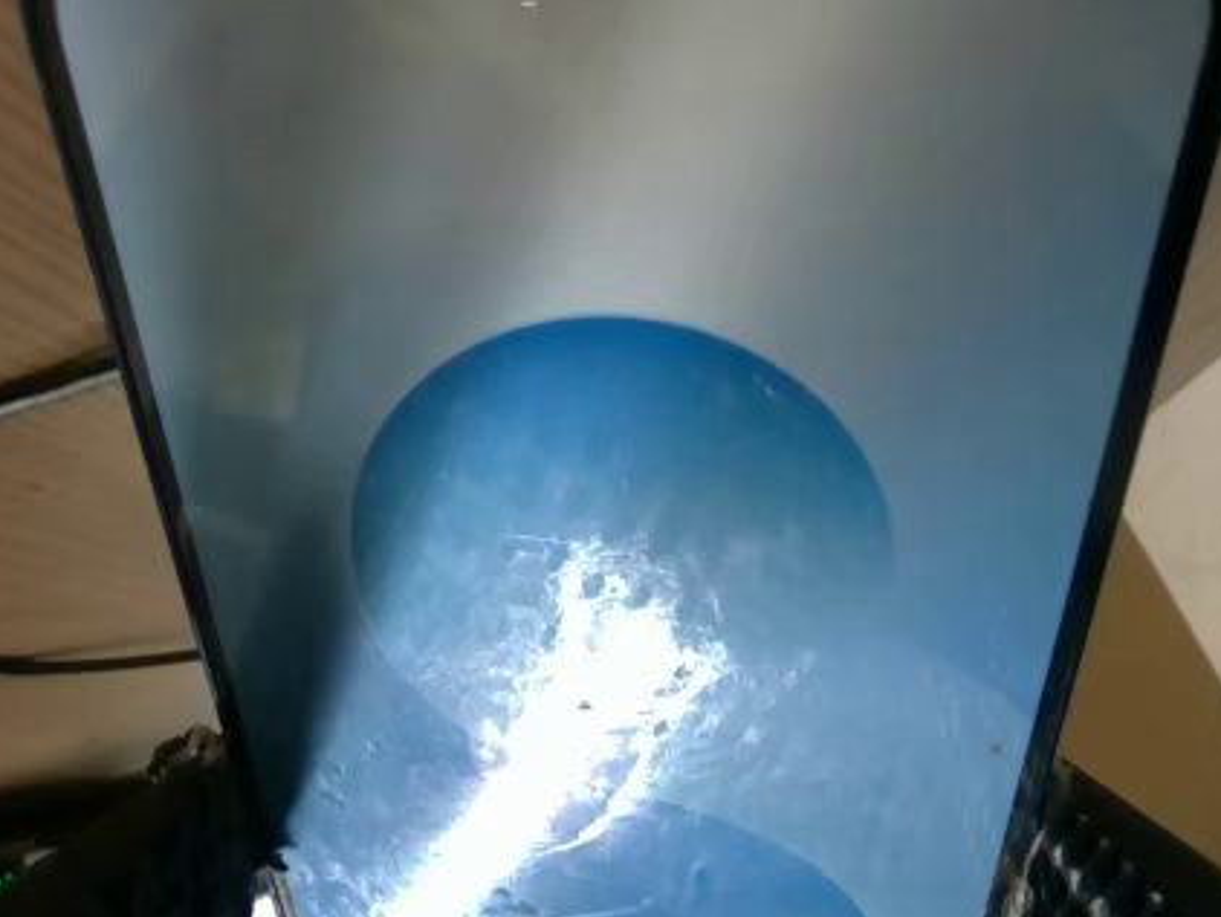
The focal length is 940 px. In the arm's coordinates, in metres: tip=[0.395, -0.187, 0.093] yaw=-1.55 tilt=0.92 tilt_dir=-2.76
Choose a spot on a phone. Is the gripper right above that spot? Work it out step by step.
Phone: pixel (640, 258)
Spot straight below the gripper: (633, 805)
Offset right in the picture ≈ 0.016 m
Offset up in the picture ≈ 0.041 m
Picture right, in the arm's axes = (cos(yaw), sin(yaw)) = (cos(-1.55), sin(-1.55)) = (0.021, -1.000)
Picture up, in the arm's axes = (-sin(yaw), cos(yaw)) = (1.000, 0.021)
Move = offset right * picture right + offset up * picture up = 0.016 * (0.021, -1.000) + 0.041 * (1.000, 0.021) = (0.041, -0.015) m
Target = tip + move = (0.395, -0.187) + (0.041, -0.015) = (0.436, -0.202) m
Distance to move = sqrt(0.041^2 + (-0.015)^2) = 0.044 m
Lined up (within 0.02 m)? 0.044 >= 0.02, so no
